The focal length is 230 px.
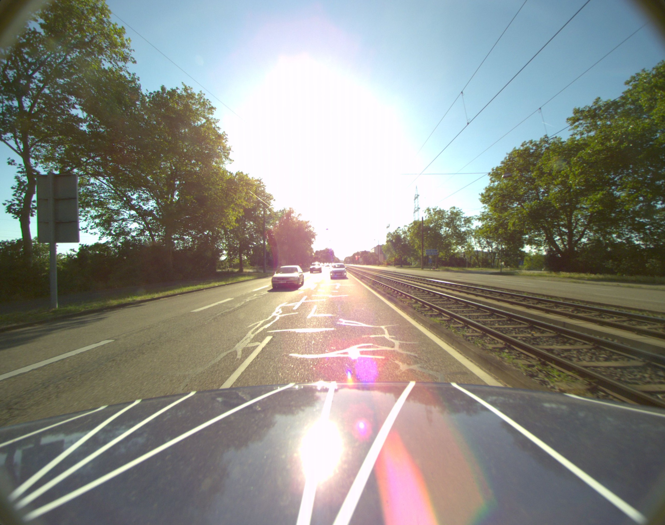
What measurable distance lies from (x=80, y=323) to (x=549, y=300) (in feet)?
54.4

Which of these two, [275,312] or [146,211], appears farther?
[146,211]

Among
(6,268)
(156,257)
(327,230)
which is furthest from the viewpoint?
(327,230)

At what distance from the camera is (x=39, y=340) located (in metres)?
5.67

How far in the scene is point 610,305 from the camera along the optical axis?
876cm

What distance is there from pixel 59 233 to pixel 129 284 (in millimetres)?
11800

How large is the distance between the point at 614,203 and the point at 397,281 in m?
17.5

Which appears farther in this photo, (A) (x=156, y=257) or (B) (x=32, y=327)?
(A) (x=156, y=257)

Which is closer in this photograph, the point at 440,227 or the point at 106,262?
the point at 106,262

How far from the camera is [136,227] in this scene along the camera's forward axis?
2536cm

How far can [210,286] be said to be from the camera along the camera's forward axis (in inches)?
660

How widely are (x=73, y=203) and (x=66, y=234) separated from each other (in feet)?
3.61

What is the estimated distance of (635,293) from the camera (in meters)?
12.9

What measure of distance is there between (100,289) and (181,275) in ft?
29.8

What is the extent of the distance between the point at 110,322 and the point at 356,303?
8.13m

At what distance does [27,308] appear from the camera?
968 cm

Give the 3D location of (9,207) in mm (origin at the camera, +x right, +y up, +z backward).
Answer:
(-15863, 2820, -11427)

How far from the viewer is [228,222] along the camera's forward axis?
20.5 m

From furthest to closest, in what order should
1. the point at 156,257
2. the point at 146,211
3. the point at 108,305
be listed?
1. the point at 156,257
2. the point at 146,211
3. the point at 108,305

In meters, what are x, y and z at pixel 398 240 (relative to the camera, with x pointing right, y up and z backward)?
(21.87, 8.46, -79.27)

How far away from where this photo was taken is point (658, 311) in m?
7.66

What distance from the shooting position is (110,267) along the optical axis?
2199cm

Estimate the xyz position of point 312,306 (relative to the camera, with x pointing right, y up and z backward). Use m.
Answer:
(-0.84, -1.60, -9.07)
